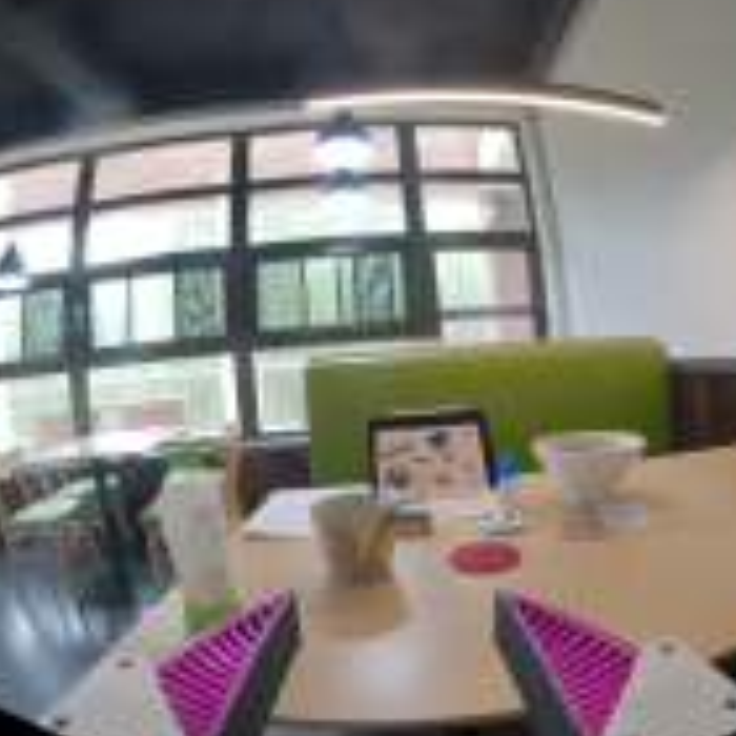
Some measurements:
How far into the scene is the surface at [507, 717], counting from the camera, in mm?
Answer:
Approx. 236 millimeters
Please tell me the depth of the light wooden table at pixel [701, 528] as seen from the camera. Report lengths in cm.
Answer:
Approx. 47.1 centimeters
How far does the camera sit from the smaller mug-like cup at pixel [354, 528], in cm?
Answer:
Approx. 48.3 centimeters
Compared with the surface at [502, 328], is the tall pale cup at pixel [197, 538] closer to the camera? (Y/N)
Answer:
Y
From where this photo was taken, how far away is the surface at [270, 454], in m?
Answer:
Approx. 3.065 meters
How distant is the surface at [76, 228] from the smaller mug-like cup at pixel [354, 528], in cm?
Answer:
Approx. 366.8 centimeters
